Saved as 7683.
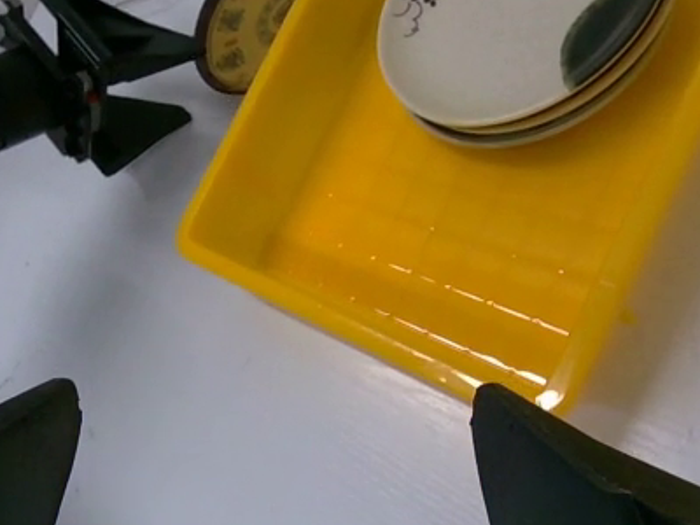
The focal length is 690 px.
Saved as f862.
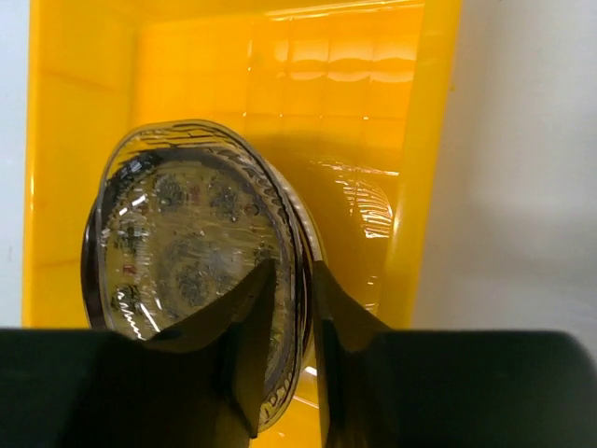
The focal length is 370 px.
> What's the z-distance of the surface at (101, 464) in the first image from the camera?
454 mm.
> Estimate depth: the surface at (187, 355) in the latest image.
44 mm.
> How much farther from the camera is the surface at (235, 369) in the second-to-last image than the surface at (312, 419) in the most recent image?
210 mm.
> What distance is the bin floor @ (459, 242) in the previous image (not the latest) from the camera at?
378 mm.
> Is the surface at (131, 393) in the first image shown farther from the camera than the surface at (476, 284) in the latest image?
Yes.
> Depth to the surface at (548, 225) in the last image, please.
160 mm.
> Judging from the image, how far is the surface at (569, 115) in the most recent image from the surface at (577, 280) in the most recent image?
71 mm.
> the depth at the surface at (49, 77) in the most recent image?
224 mm.
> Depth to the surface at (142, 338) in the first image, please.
476 mm.
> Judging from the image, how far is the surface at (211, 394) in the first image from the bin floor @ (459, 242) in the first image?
182 mm.
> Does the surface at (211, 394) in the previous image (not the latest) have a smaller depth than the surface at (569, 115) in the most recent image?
No.
